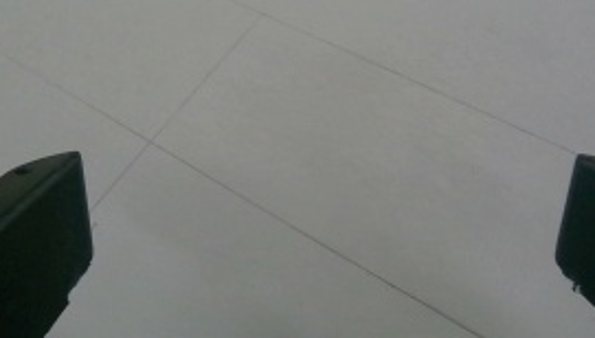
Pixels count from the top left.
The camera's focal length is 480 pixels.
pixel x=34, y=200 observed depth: 2.8 in
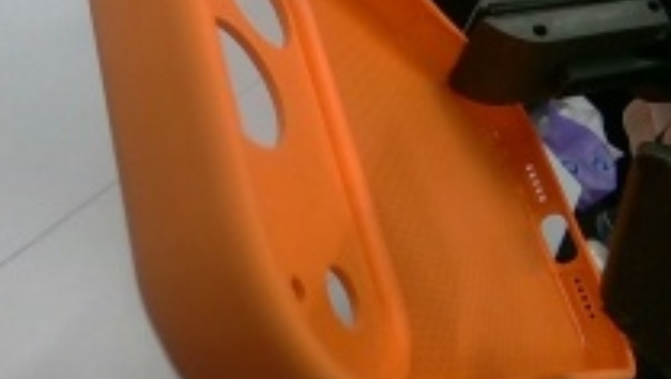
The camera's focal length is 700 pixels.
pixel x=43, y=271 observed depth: 8.7 in
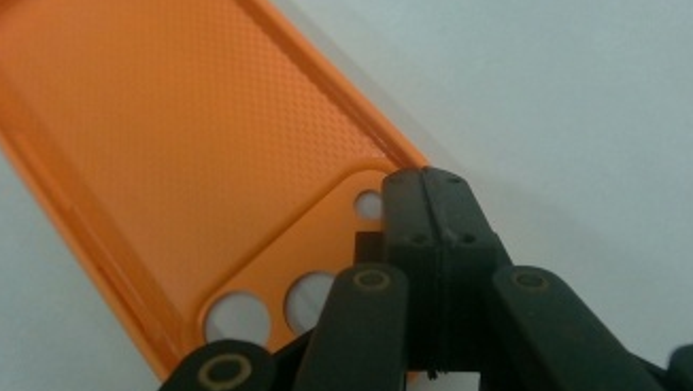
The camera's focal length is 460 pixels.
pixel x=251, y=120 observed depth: 4.8 in
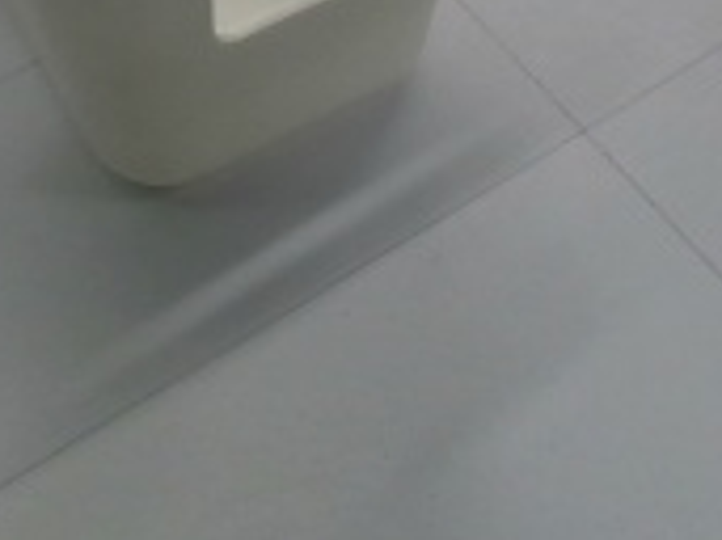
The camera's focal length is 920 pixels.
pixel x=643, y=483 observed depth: 7.6 in
